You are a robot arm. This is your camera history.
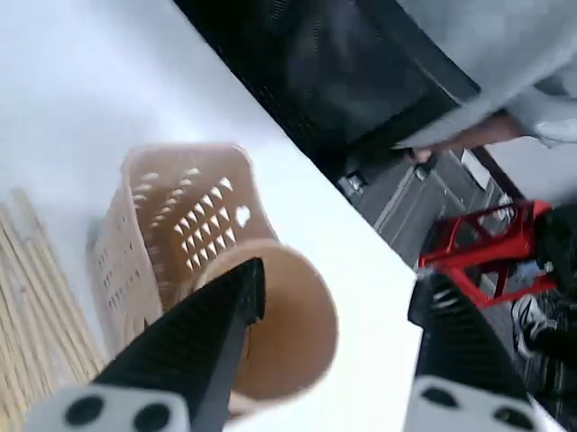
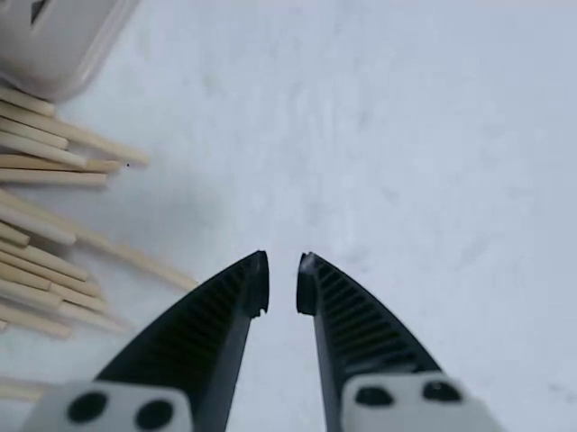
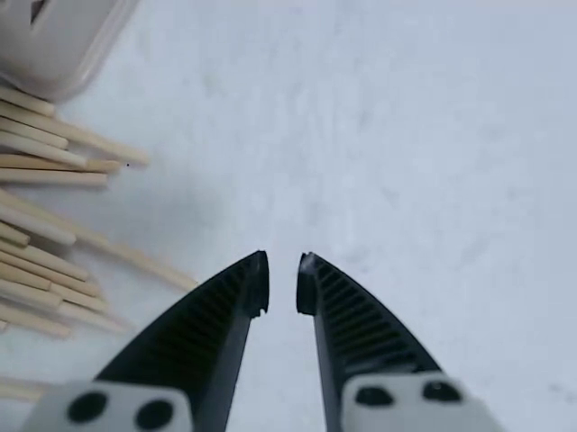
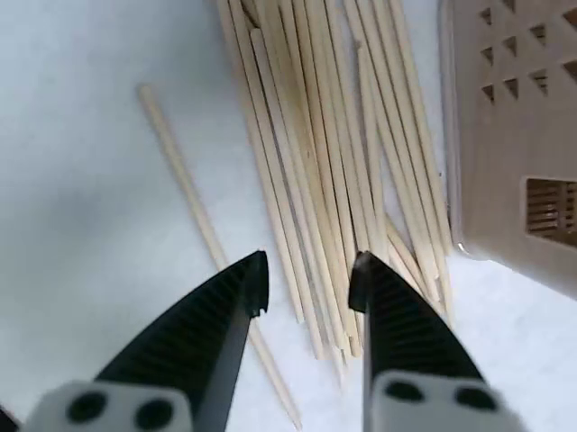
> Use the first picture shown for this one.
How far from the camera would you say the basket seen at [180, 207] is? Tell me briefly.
That's 31.9 cm.
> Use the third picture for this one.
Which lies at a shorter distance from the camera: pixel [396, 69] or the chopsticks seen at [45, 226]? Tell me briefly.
Should be the chopsticks seen at [45, 226].
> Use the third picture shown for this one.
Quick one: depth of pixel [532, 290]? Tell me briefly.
It's roughly 19.6 cm from the lens.
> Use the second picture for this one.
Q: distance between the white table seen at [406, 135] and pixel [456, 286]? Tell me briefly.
Around 7.4 cm.
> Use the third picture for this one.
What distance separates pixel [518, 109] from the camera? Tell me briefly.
About 19.3 cm from the camera.
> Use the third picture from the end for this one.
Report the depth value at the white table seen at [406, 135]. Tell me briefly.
Estimated at 18.7 cm.
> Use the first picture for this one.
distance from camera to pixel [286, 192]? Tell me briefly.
Close to 45.8 cm.
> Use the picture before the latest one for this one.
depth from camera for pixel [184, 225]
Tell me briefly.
The depth is 17.7 cm.
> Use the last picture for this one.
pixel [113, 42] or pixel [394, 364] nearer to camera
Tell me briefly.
Pixel [394, 364] is nearer.
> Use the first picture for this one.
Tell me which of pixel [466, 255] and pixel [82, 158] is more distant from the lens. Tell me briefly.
Pixel [466, 255] is deeper.
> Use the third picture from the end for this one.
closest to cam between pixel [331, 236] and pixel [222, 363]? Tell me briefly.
Pixel [222, 363] is the nearer one.
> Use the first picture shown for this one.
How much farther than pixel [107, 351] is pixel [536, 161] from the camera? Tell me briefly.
It's 152.1 cm deeper.
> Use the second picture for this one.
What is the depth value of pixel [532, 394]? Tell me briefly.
Approximately 19.7 cm.
